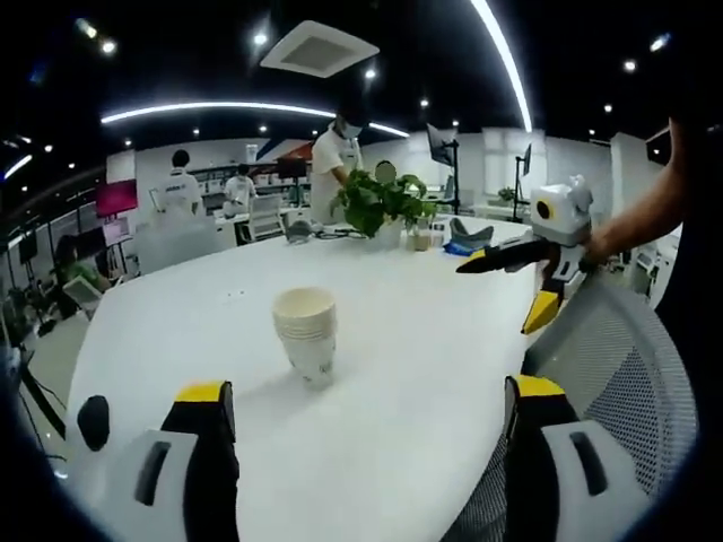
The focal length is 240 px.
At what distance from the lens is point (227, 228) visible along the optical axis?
2522 millimetres

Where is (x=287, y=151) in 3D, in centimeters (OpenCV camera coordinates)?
(-212.6, -318.4, 558.7)

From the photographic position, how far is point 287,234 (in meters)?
1.042

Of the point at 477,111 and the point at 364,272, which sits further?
the point at 477,111

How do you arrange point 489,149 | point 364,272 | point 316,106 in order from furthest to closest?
1. point 489,149
2. point 316,106
3. point 364,272

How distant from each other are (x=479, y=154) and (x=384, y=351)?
6.027m

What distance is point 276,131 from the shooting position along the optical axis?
4983 millimetres

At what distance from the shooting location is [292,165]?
3945 mm

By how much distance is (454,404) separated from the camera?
0.237 m

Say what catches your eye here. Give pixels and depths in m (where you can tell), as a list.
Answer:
- mesh chair (616, 361)
- white table (418, 373): 0.297 m
- potted plant (379, 201): 0.799 m

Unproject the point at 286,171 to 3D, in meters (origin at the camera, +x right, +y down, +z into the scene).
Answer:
(-1.472, -1.823, 3.928)

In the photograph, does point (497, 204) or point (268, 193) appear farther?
point (268, 193)

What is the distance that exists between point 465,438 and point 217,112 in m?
5.371

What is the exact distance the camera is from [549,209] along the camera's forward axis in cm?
21.3

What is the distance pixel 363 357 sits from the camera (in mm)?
335

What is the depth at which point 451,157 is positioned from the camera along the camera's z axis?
218.8 centimetres

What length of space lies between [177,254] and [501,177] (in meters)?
5.925

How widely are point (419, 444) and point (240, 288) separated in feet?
1.884
